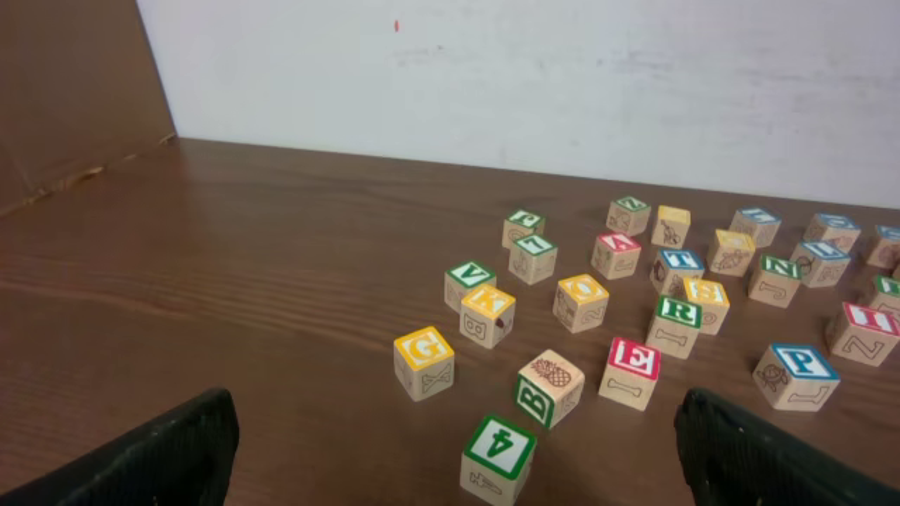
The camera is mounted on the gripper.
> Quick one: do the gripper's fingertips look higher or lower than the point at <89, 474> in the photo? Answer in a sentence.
In the photo, the gripper's fingertips appear higher than the point at <89, 474>.
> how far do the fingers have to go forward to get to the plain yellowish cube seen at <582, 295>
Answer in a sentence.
The axial distance from the jaws to the plain yellowish cube seen at <582, 295> is 22.1 centimetres.
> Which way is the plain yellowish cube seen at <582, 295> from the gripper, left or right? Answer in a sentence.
To bring the tool in line with the plain yellowish cube seen at <582, 295>, nudge it right.
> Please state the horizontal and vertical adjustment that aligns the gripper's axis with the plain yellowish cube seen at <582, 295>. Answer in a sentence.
Aligning the claw with the plain yellowish cube seen at <582, 295> in the gripper's frame takes 9.7 centimetres to the right and 10.6 centimetres down.
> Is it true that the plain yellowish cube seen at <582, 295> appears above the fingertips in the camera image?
Yes.
